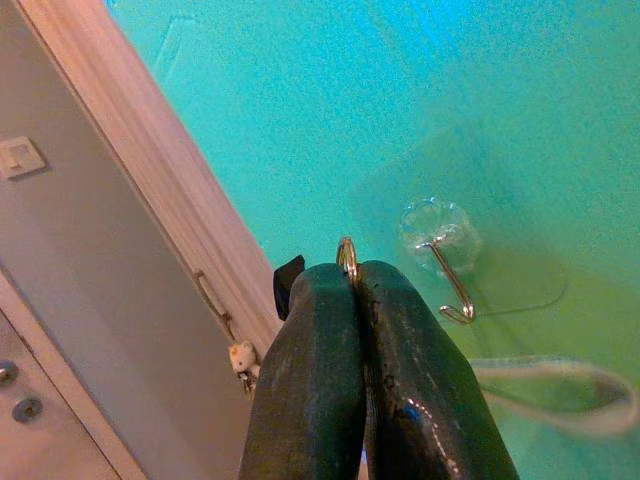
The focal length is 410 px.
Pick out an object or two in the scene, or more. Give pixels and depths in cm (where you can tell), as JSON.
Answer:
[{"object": "hook", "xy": [450, 274], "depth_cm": 13.5}, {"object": "key ring", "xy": [347, 255]}]

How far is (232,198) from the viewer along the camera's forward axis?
199 mm

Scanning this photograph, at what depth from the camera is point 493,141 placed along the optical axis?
0.107 metres

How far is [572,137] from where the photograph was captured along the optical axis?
0.314 ft

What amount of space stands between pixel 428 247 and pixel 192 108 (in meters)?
0.126

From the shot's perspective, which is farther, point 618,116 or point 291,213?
point 291,213

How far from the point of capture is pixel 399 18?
110 millimetres

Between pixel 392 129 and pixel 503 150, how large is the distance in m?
0.033

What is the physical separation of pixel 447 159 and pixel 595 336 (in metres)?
0.066

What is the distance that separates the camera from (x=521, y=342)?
0.131 m

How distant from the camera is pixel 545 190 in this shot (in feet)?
0.345

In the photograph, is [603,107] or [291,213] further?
[291,213]

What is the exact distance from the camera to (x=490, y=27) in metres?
0.097

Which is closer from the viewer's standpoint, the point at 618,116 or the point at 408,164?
the point at 618,116

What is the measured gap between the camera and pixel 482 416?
0.059 metres

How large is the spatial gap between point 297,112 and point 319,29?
30 millimetres

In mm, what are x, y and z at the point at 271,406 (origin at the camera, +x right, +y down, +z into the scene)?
(-7, 25, 59)

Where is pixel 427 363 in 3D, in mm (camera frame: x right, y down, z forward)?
(16, 19, 61)
